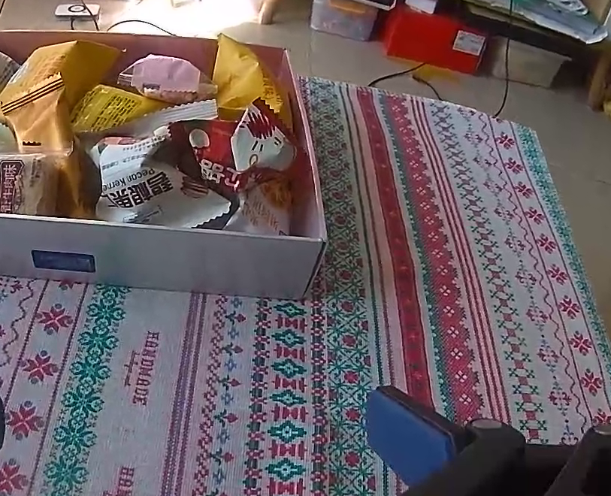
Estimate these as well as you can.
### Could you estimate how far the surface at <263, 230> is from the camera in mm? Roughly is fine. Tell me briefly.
Around 284 mm.

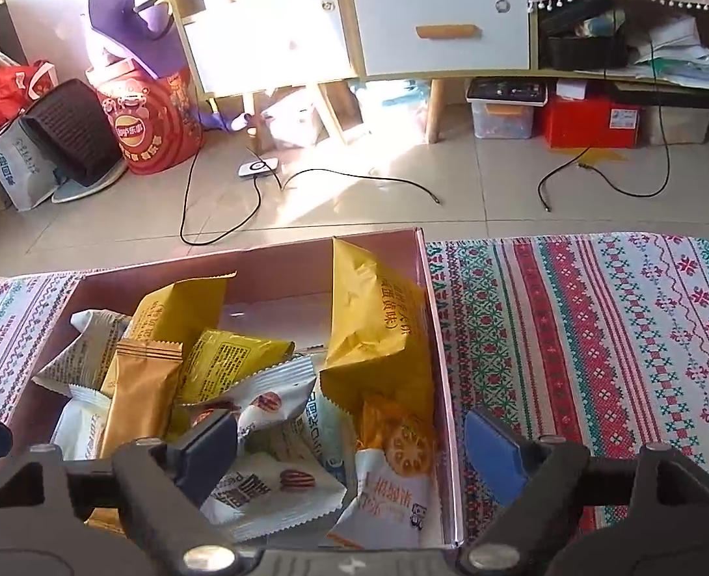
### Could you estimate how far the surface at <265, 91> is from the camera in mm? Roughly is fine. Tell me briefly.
Around 1102 mm.

